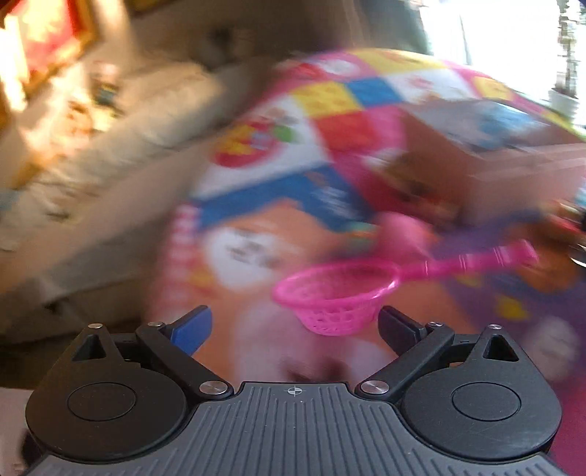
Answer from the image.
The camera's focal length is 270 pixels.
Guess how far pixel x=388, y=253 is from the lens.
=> Approximately 18.6 centimetres.
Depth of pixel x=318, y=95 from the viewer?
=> Approximately 44.3 centimetres.
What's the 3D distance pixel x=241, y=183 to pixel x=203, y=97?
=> Approximately 92.1 centimetres.
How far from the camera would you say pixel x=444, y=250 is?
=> Approximately 20.2 centimetres.
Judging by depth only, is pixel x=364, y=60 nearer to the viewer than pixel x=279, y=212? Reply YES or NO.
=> NO.
